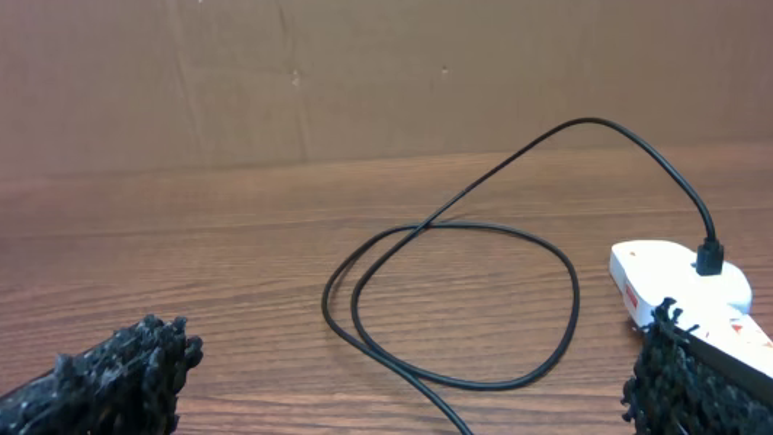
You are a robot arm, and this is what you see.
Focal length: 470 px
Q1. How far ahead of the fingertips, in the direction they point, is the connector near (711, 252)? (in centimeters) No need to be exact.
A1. 17

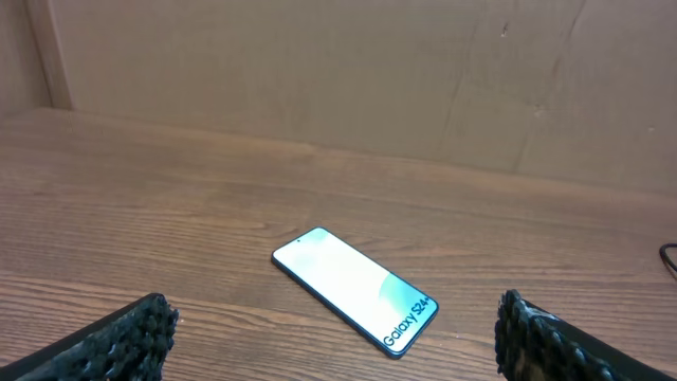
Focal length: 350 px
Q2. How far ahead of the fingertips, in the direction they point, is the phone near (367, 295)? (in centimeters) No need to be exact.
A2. 17

